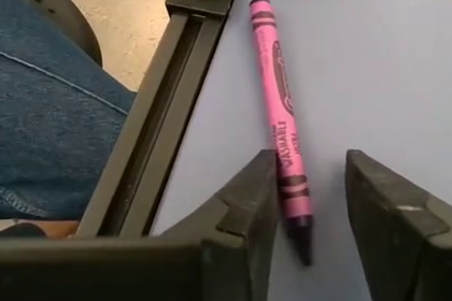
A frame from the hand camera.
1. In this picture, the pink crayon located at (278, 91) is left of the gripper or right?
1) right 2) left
2
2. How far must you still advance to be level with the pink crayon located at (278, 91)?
0.5 inches.
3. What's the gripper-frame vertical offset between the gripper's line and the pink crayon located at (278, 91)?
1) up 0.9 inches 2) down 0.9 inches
1
